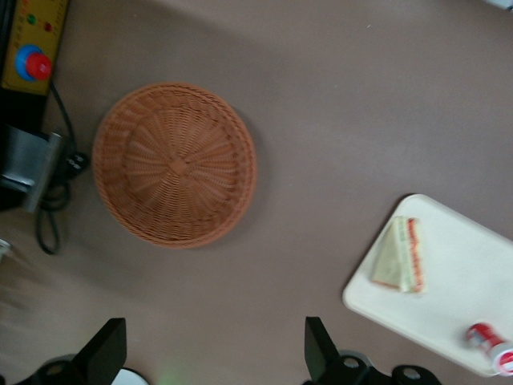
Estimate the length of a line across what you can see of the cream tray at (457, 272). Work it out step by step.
Physical size ≈ 26.8 cm
Opposite edges: (415, 341), (475, 223)
Size in pixels = √((475 − 415)² + (341 − 223)²) = 132 px
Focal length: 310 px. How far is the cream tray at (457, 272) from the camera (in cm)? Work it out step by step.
Distance = focal length × physical size / size in pixels = 310 × 26.8 / 132 = 62.9 cm
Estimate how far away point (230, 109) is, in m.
0.520
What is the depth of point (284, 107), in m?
0.566
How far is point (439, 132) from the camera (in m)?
0.561
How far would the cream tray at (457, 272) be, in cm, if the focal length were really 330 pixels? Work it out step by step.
Distance = focal length × physical size / size in pixels = 330 × 26.8 / 132 = 67.0 cm
